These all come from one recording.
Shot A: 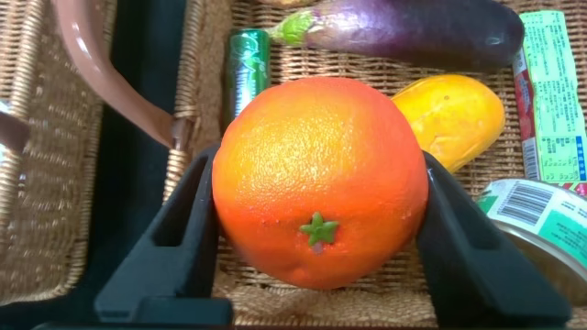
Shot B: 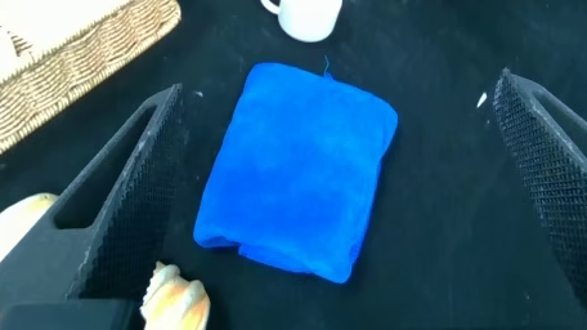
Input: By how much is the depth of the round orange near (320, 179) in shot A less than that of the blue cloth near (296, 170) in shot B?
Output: 21.1 centimetres
